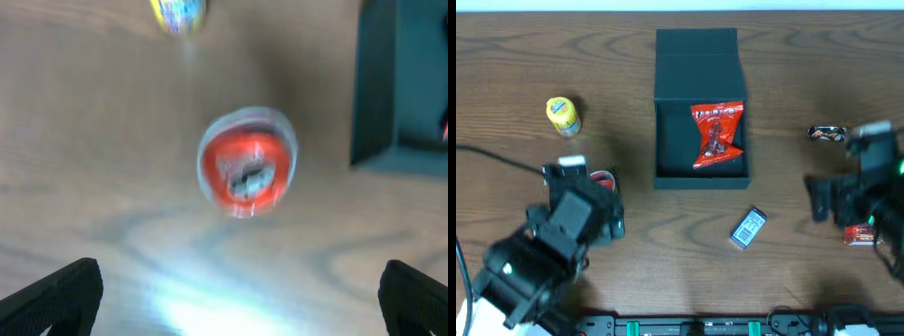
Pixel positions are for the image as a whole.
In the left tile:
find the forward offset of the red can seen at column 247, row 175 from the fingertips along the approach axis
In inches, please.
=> Around 4.6 inches
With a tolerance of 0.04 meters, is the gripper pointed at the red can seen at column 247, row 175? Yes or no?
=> Yes
